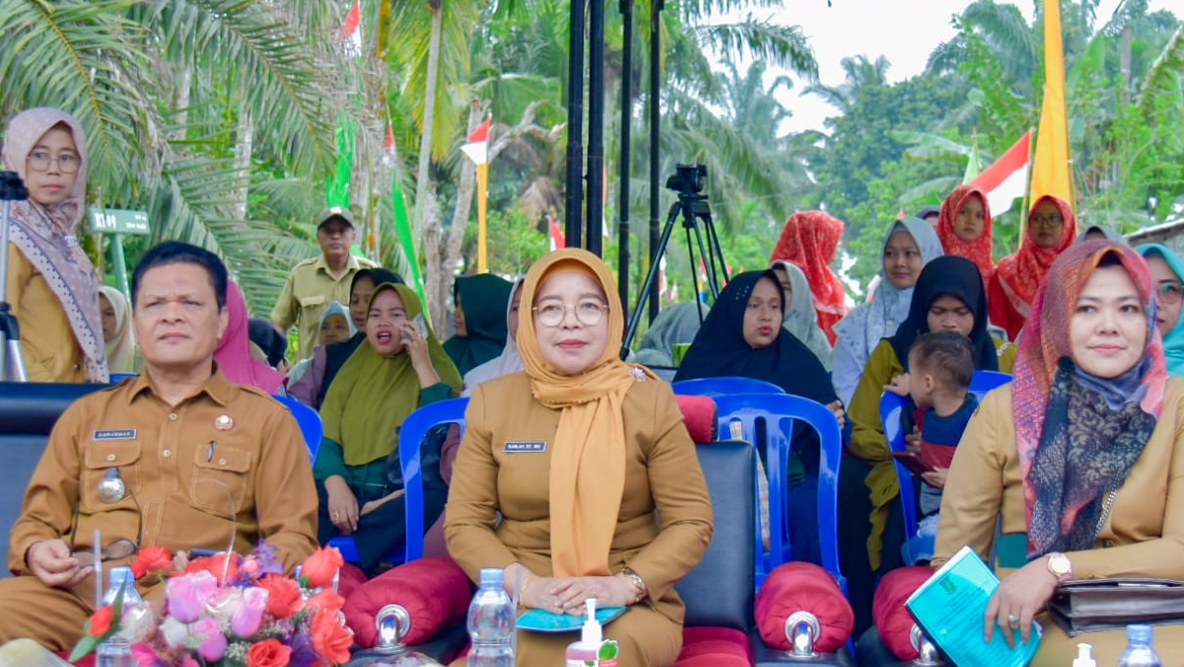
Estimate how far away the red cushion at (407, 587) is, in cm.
343.8
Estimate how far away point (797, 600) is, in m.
3.457
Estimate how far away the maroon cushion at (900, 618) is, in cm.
340.6
